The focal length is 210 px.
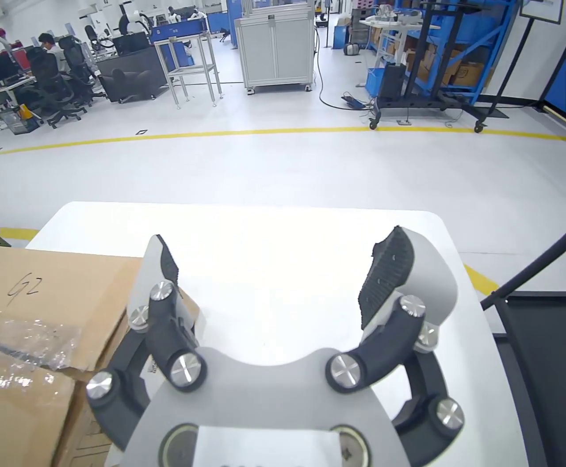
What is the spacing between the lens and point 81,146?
249.1 cm

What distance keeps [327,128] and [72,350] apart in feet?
7.558

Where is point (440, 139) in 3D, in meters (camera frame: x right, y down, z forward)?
(1.507, -0.767, 1.764)

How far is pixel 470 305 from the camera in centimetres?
32.4

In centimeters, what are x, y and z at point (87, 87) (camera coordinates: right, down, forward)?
(-327.7, -247.3, 356.3)

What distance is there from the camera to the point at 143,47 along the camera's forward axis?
3.216m

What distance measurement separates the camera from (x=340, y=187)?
1467 mm

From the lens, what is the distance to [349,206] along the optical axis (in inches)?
52.73

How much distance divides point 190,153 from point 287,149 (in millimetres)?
933

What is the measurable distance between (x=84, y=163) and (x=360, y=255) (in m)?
2.859

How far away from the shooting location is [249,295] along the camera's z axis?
0.379 meters

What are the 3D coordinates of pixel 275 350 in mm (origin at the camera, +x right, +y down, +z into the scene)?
(6, 192, 319)

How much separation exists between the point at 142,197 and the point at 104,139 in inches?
62.44

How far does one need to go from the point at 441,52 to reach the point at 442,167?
140.4 centimetres

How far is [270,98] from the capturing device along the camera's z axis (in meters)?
2.843

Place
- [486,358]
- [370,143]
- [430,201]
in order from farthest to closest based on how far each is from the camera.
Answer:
[370,143] > [430,201] > [486,358]

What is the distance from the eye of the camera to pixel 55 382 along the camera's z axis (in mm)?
170

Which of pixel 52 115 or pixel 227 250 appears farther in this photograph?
pixel 52 115

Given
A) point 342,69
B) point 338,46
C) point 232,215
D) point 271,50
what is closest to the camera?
point 232,215

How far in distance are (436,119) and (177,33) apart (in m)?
3.012

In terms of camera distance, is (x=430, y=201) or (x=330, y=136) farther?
(x=330, y=136)

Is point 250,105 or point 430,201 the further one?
point 250,105

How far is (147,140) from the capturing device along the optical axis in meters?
2.343
